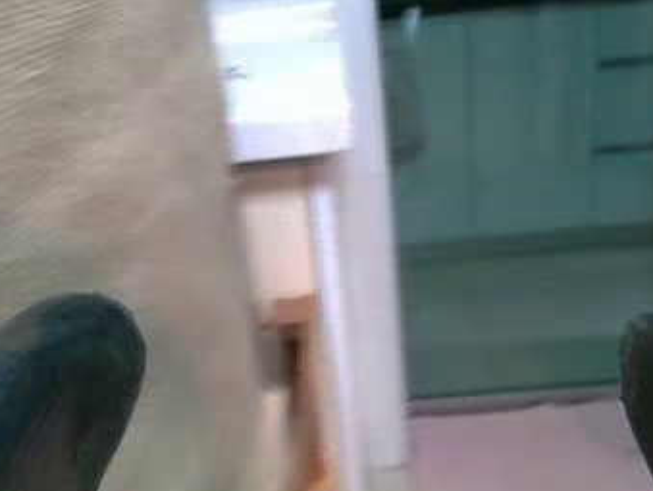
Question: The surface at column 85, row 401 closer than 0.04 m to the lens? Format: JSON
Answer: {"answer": false}

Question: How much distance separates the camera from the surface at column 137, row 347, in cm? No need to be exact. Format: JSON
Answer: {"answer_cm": 10}

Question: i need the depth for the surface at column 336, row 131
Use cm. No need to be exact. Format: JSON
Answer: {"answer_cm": 60}

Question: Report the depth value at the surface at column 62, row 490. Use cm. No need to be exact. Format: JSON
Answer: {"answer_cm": 8}

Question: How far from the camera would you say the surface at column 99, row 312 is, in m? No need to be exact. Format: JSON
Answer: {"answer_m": 0.09}

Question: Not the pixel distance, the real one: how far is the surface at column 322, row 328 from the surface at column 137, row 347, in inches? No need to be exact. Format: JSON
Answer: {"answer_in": 22}

